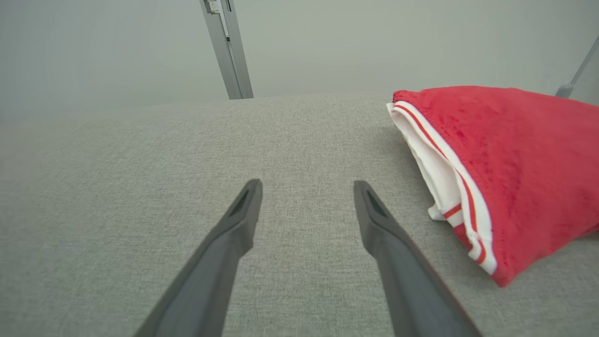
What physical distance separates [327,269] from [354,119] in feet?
0.656

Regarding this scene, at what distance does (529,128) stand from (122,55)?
2.733 ft

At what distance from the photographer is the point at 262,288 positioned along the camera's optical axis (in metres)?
0.149

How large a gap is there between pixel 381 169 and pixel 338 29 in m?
0.495

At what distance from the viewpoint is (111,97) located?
0.682 meters

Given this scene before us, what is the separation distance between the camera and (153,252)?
17.1 cm

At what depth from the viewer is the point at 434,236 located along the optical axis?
167 millimetres

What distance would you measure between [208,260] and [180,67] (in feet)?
2.329

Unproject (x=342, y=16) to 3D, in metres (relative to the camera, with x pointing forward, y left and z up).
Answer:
(0.552, -0.102, 0.368)

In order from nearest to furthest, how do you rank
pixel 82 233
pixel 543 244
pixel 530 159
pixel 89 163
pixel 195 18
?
1. pixel 543 244
2. pixel 530 159
3. pixel 82 233
4. pixel 89 163
5. pixel 195 18

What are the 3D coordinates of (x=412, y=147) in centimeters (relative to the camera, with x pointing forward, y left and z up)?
(19.6, -9.5, 1.8)

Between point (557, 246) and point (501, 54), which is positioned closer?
point (557, 246)

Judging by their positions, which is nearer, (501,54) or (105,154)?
(105,154)

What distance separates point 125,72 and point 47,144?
0.405 m

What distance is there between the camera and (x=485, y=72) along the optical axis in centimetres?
62.8

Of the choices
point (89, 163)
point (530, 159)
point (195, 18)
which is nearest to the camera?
point (530, 159)

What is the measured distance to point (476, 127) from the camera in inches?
7.22

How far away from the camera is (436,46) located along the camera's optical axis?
59.0cm

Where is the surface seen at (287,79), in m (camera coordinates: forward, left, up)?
(0.650, 0.038, 0.252)

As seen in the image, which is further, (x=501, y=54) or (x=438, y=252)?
(x=501, y=54)

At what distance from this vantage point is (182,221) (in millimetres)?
189

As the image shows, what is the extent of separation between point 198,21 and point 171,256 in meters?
0.600

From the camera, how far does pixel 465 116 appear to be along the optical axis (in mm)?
192
